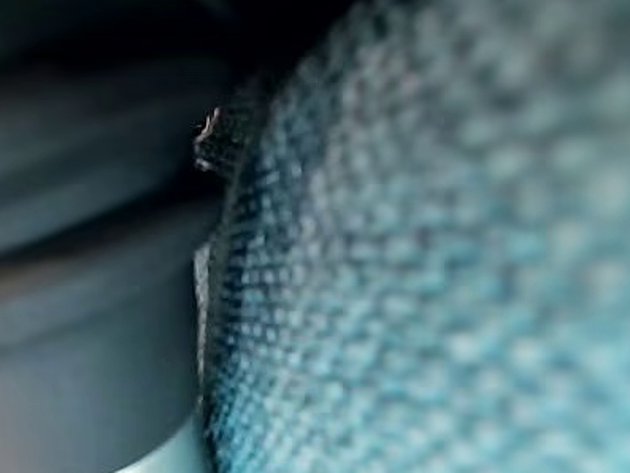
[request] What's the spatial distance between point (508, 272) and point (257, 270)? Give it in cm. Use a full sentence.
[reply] The segment joining point (508, 272) and point (257, 270) has a length of 3.0 cm.
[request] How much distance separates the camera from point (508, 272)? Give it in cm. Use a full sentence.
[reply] Measured from the camera, point (508, 272) is 3.8 cm away.
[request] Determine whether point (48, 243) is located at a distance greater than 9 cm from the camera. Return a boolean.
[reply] false
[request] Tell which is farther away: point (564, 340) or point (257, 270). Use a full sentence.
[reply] Checking point (564, 340) against point (257, 270), the farther from the camera turns out to be point (257, 270).
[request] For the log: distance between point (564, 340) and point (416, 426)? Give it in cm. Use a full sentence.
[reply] The distance from point (564, 340) to point (416, 426) is 1.5 cm.
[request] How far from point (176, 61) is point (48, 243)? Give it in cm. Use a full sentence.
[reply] Going straight from point (48, 243) to point (176, 61) covers 2.1 cm.
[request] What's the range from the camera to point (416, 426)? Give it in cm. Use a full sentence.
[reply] The camera is separated from point (416, 426) by 4.3 cm.
